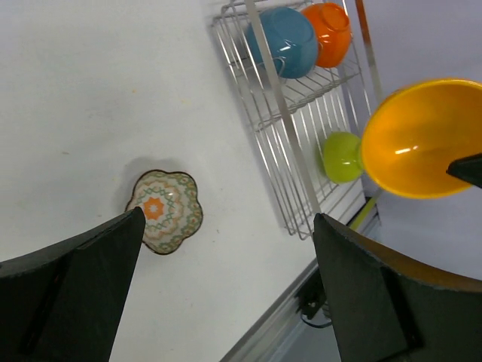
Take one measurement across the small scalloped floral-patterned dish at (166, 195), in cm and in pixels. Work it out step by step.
True size ~ 9.2 cm
Opposite edges: (147, 172), (184, 239)
Size in pixels = sqrt((184 - 147)**2 + (239 - 172)**2) = 77 px
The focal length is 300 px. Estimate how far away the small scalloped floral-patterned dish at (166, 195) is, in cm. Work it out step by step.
Distance from the camera = focal length * true size / size in pixels = 300 * 9.2 / 77 = 35.8 cm
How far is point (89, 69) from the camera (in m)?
0.318
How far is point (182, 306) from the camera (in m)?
0.397
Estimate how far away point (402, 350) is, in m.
0.069
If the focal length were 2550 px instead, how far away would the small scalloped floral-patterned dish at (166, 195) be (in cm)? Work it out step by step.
Distance from the camera = focal length * true size / size in pixels = 2550 * 9.2 / 77 = 304.7 cm
